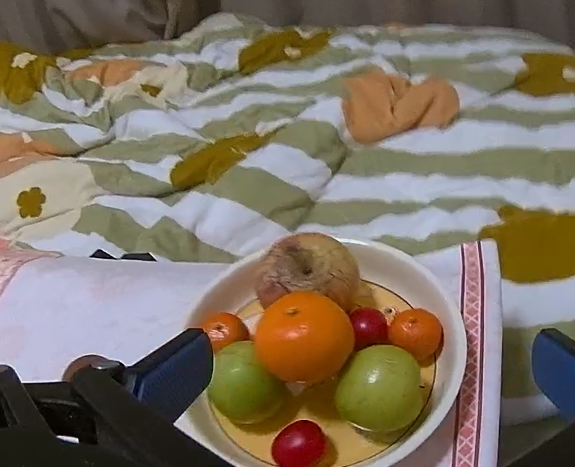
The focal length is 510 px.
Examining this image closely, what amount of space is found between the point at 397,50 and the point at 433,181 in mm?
483

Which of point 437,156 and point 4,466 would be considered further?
point 437,156

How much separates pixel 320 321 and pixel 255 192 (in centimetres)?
48.5

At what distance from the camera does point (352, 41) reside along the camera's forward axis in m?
1.14

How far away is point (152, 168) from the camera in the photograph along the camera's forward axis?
912 millimetres

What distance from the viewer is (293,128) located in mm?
847

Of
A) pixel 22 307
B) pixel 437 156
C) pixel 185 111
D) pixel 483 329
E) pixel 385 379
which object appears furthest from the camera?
pixel 185 111

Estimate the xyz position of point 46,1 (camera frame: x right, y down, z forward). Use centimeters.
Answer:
(-79.7, -71.8, 137.8)

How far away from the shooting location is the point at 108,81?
1171 millimetres

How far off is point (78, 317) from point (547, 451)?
44.2 centimetres

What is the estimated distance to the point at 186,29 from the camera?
1427 millimetres

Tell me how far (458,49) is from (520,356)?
2.746ft

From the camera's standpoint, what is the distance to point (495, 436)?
27.4 cm

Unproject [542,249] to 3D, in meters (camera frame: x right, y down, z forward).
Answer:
(0.274, 0.019, 0.502)

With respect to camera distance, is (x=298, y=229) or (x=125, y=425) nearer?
(x=125, y=425)

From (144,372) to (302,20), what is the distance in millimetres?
1483

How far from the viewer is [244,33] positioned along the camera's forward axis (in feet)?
4.20

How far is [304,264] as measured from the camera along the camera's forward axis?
13.57 inches

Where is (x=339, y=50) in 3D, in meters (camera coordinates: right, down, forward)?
(0.112, -0.418, 1.113)

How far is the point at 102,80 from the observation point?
1.17 m

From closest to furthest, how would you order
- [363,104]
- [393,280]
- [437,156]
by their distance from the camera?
1. [393,280]
2. [437,156]
3. [363,104]

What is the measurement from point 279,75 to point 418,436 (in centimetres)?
97.3

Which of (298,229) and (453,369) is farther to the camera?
(298,229)
